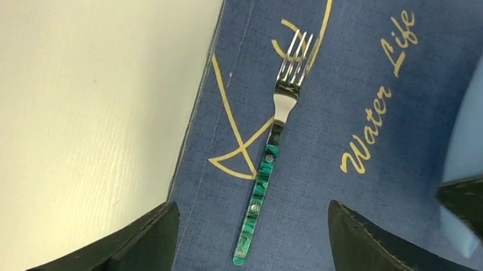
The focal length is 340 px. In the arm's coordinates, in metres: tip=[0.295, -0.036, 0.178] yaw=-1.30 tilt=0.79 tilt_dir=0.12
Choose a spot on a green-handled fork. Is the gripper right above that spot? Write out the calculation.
Green-handled fork: pixel (296, 60)
Going straight down, the gripper lands at: (229, 172)
Gap right in the picture ≈ 0.061 m
Gap up in the picture ≈ 0.098 m
Picture right, in the arm's axes = (cos(yaw), sin(yaw)) = (cos(-1.30), sin(-1.30)) = (0.267, -0.964)
Picture up, in the arm's axes = (-sin(yaw), cos(yaw)) = (0.964, 0.267)
Move = gap right * picture right + gap up * picture up = 0.061 * (0.267, -0.964) + 0.098 * (0.964, 0.267) = (0.111, -0.033) m
New position = tip + move = (0.295, -0.036) + (0.111, -0.033) = (0.406, -0.069) m
Length of the move = sqrt(0.111^2 + (-0.033)^2) = 0.116 m
Lined up (within 0.02 m)? 0.116 >= 0.02, so no
